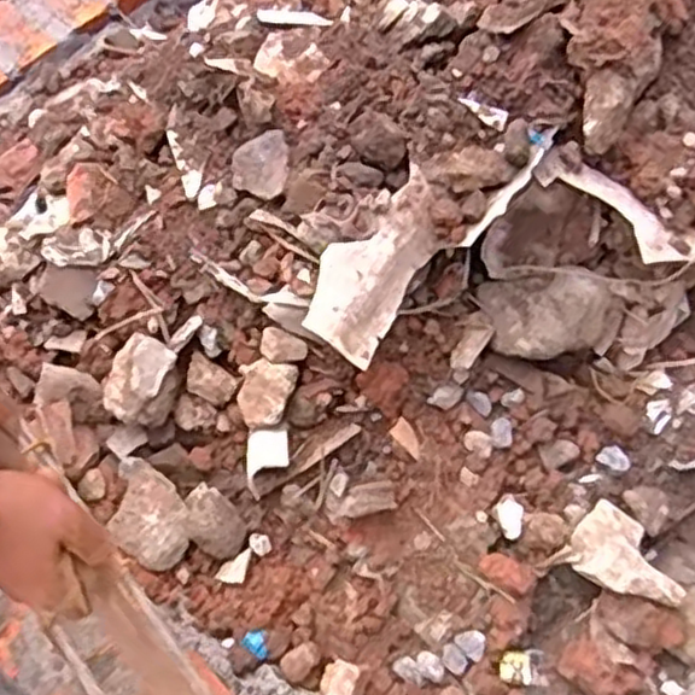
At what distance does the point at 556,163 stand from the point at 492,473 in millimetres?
371

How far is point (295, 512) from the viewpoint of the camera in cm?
100.9

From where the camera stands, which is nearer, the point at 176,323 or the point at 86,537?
the point at 86,537

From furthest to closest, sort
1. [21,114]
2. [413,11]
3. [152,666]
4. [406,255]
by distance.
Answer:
[21,114], [413,11], [406,255], [152,666]

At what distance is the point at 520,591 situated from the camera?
97.6cm

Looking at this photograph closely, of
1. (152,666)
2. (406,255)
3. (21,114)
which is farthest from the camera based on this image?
(21,114)

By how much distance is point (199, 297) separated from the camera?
39.04 inches

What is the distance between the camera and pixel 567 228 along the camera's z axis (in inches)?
40.97

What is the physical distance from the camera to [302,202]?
924 millimetres

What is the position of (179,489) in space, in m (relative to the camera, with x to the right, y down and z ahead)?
(-0.207, 0.173, 1.035)

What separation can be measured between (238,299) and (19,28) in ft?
2.477

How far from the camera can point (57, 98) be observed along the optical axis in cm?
132.3

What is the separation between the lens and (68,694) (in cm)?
91.2

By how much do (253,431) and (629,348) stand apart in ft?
1.576

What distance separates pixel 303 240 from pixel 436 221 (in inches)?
5.81

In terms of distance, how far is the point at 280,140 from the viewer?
948 millimetres

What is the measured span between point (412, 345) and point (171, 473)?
33.7 centimetres

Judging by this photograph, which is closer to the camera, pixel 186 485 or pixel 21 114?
pixel 186 485

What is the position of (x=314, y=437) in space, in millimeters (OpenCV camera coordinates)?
(-39, 103, 980)

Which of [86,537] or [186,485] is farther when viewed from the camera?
[186,485]

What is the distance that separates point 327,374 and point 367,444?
0.320 feet

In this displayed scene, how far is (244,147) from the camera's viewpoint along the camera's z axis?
0.952 meters

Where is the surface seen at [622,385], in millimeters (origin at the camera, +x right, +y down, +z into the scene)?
(342, 46, 1076)
